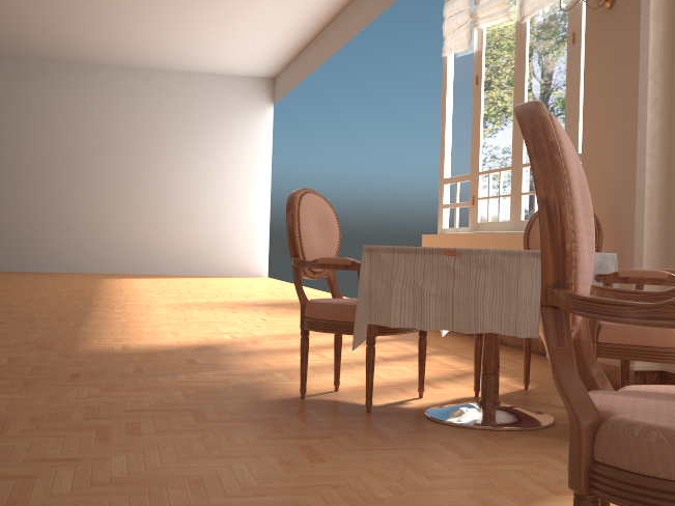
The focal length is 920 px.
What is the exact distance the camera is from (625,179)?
4387 millimetres

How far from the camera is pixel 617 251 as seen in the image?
14.6 feet

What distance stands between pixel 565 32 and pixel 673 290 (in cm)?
475

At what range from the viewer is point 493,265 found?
3281mm

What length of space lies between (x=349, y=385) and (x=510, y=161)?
3063 mm

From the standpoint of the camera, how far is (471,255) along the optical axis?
131 inches

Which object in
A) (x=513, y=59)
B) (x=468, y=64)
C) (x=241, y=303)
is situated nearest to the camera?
(x=513, y=59)

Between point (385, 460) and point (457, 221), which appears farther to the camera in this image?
point (457, 221)

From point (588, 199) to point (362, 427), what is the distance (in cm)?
198

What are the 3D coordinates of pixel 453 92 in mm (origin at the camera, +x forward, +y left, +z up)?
(8155, -1035, 1428)

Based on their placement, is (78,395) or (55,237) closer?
(78,395)

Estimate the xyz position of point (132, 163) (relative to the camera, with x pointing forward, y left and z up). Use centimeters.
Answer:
(1778, 397, 173)

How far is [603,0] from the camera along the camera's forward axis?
14.9ft

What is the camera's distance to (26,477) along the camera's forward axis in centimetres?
258

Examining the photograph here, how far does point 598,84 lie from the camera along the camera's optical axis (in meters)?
4.66

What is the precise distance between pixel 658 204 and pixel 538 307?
1.42 metres

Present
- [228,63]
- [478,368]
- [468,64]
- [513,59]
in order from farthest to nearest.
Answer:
1. [228,63]
2. [468,64]
3. [513,59]
4. [478,368]

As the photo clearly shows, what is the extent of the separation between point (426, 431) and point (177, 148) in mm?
15234

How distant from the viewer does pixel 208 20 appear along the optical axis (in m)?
13.8

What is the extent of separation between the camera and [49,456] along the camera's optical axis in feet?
9.29

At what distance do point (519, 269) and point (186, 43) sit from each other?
13.1 meters

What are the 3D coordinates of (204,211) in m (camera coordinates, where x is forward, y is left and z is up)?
(18.12, 2.61, 0.83)

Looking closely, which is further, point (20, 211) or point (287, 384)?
point (20, 211)
